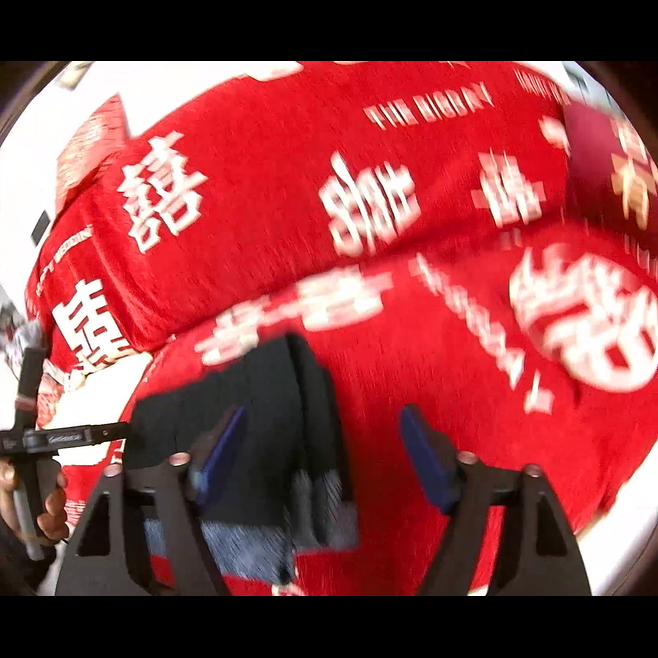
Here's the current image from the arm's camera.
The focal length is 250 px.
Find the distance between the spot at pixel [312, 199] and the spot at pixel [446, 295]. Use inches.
around 11.0 in

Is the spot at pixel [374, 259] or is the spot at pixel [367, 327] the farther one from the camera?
the spot at pixel [374, 259]

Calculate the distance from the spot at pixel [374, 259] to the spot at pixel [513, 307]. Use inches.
around 10.8 in

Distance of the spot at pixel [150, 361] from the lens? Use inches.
around 21.9 in

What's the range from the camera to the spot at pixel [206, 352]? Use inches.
around 17.3 in

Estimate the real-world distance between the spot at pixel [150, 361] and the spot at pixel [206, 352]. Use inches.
around 10.4 in

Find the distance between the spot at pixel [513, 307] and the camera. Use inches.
around 11.3 in

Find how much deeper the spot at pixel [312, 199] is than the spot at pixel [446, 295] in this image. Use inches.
around 2.7 in

